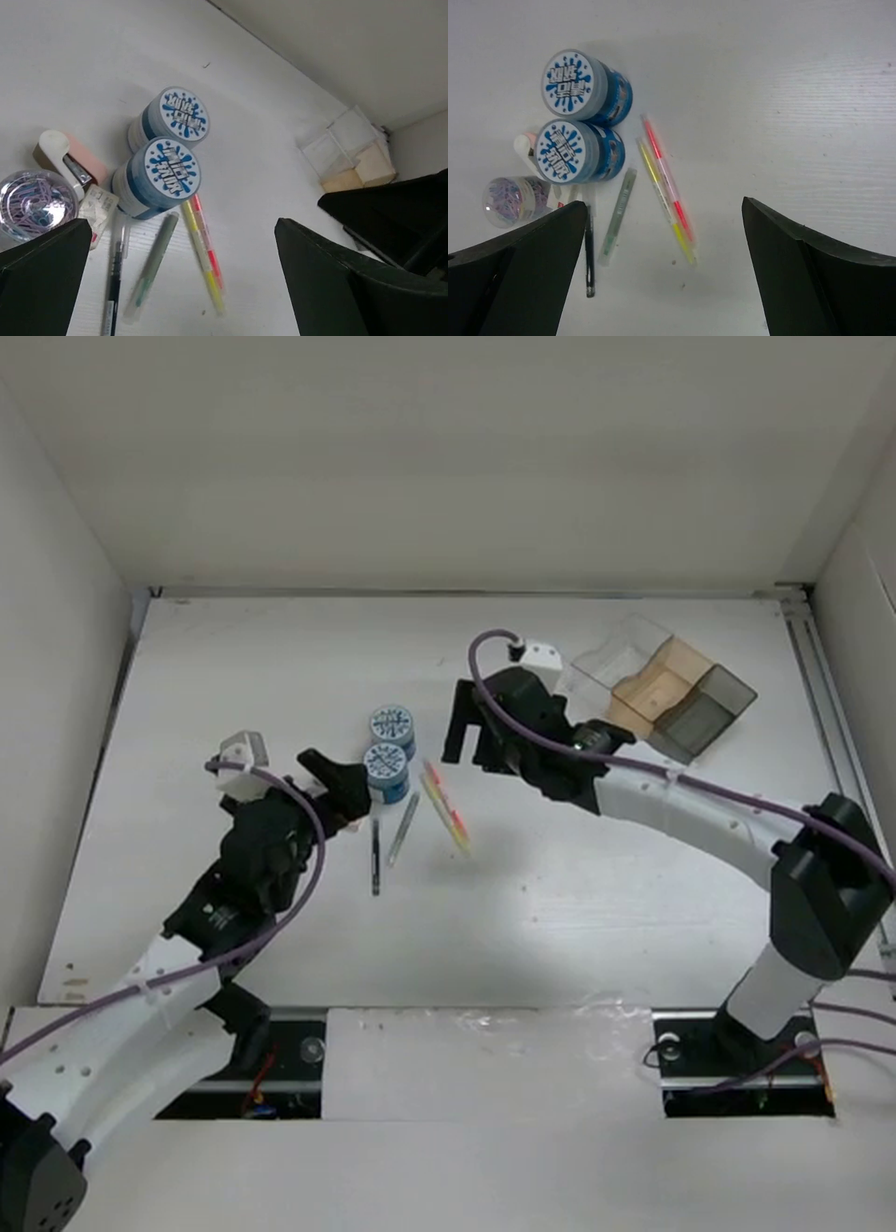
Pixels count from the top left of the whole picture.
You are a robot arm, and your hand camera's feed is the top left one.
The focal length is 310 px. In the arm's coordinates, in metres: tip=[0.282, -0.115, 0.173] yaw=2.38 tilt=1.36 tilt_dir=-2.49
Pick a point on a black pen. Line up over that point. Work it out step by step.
Black pen: at (110, 302)
Spot straight below the gripper: (80, 273)
Offset right in the picture ≈ 0.028 m
Offset up in the picture ≈ -0.024 m
Picture right, in the arm's axes = (cos(yaw), sin(yaw)) = (cos(2.38), sin(2.38)) = (-0.724, 0.690)
Picture up, in the arm's axes = (-sin(yaw), cos(yaw)) = (-0.690, -0.724)
Move = offset right * picture right + offset up * picture up = 0.028 * (-0.724, 0.690) + (-0.024) * (-0.690, -0.724) = (-0.004, 0.037) m
Target = tip + move = (0.282, -0.115) + (-0.004, 0.037) = (0.278, -0.078) m
Length of the move = sqrt((-0.004)^2 + 0.037^2) = 0.037 m
Lined up to begin with (within 0.02 m)? 0.037 >= 0.02, so no
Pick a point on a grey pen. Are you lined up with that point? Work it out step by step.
Grey pen: at (150, 266)
Spot straight below the gripper: (80, 273)
Offset right in the picture ≈ 0.066 m
Offset up in the picture ≈ 0.012 m
Picture right, in the arm's axes = (cos(yaw), sin(yaw)) = (cos(2.38), sin(2.38)) = (-0.724, 0.690)
Picture up, in the arm's axes = (-sin(yaw), cos(yaw)) = (-0.690, -0.724)
Move = offset right * picture right + offset up * picture up = 0.066 * (-0.724, 0.690) + 0.012 * (-0.690, -0.724) = (-0.056, 0.037) m
Target = tip + move = (0.282, -0.115) + (-0.056, 0.037) = (0.226, -0.078) m
Length of the move = sqrt((-0.056)^2 + 0.037^2) = 0.067 m
Lined up (within 0.02 m)? 0.067 >= 0.02, so no
